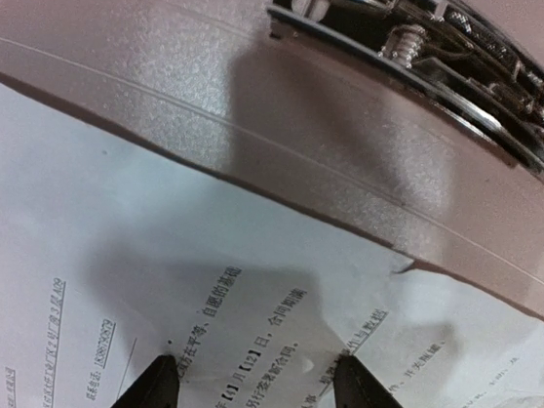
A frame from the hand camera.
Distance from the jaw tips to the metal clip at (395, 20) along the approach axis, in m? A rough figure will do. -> 0.01 m
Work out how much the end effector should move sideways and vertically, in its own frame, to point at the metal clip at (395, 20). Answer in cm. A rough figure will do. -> 3 cm to the right, 10 cm up
